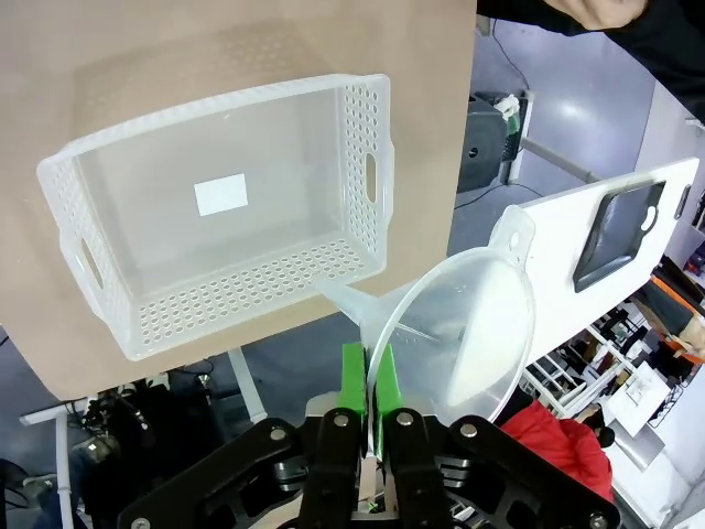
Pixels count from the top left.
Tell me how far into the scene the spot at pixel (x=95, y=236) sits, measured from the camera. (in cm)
The spot at pixel (x=95, y=236) is at a depth of 32.2 centimetres.
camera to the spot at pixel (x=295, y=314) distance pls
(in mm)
The spot at pixel (x=295, y=314) is at a depth of 519 millimetres.
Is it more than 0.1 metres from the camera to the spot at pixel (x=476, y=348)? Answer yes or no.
Yes.
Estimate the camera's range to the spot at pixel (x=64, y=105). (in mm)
The distance between the lens and the spot at pixel (x=64, y=105) is 252 millimetres.
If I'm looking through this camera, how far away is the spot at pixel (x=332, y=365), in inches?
From where the picture was taken, the spot at pixel (x=332, y=365) is about 81.4 inches away.
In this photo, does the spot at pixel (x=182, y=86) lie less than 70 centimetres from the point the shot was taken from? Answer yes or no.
Yes.
